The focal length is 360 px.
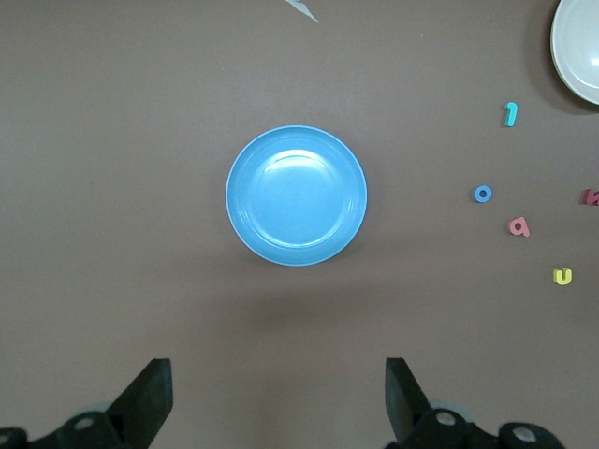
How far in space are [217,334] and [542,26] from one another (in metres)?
0.646

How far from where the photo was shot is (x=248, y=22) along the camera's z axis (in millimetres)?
495

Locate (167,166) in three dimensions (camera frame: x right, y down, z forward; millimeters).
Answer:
(-196, -91, 524)

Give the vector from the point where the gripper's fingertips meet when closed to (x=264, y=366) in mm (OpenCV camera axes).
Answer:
(-50, 155, 408)

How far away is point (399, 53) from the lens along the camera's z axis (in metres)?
0.503

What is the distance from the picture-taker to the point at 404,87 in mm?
510

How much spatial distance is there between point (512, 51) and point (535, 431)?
0.559 metres

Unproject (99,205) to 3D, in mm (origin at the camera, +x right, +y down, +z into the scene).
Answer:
(-299, -34, 531)

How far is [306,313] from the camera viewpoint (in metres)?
0.560

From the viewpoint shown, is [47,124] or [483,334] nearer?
[47,124]

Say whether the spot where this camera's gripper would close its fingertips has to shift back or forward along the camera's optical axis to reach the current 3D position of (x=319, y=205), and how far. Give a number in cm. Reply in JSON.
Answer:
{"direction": "forward", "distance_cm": 36.4}

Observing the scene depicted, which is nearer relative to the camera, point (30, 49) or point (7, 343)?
point (30, 49)

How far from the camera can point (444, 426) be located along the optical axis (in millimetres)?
100

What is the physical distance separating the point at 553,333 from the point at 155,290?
0.626 metres

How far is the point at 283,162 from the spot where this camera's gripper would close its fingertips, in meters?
0.388

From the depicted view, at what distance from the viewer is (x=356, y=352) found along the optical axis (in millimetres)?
570

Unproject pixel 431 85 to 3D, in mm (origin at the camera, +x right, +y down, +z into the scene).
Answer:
(183, -202, 510)

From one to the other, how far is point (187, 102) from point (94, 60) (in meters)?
0.139

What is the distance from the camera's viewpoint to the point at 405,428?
0.392 ft

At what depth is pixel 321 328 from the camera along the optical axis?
0.564 m

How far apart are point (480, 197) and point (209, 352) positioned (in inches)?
18.71

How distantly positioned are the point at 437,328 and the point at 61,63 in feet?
2.211

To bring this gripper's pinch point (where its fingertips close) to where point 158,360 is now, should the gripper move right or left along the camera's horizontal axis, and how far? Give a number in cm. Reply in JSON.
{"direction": "left", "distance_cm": 4.7}

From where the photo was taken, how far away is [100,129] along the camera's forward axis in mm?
515
